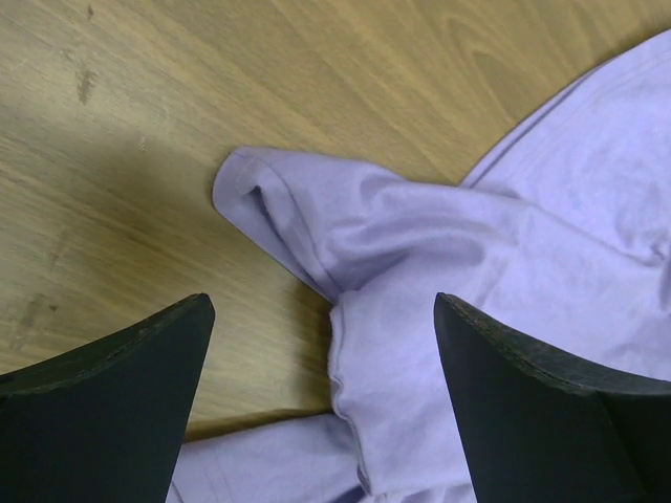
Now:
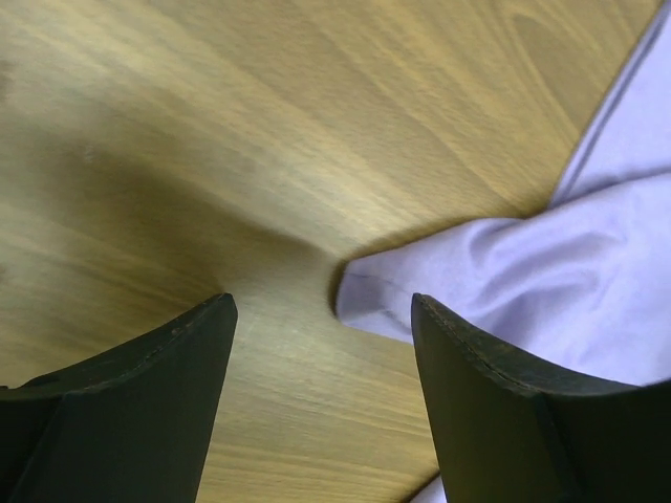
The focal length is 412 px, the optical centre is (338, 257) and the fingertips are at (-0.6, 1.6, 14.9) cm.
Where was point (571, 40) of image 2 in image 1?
[523, 72]
